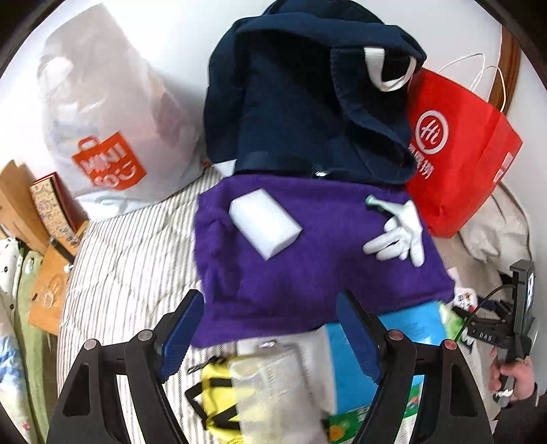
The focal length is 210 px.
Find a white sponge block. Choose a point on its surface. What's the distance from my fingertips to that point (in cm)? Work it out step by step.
Where the fingertips would meet: pixel (269, 291), depth ≈ 13.1 cm
White sponge block: pixel (265, 224), depth ≈ 24.6 cm
Ahead = object depth - fingertip depth = 24.6 - 13.1 = 11.5 cm
Right of the fingertips ≈ -0.5 cm
Down from the fingertips ≈ -5.0 cm
Total distance = √(ahead² + right² + down²) = √(11.5² + (-0.5)² + (-5.0)²) = 12.5 cm
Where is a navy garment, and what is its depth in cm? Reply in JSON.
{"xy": [301, 113], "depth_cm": 30.8}
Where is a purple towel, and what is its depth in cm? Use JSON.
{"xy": [308, 260], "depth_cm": 26.7}
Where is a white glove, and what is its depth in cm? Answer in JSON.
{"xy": [400, 236], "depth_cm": 26.2}
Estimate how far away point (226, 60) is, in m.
0.220
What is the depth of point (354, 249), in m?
0.283
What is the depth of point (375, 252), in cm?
28.0
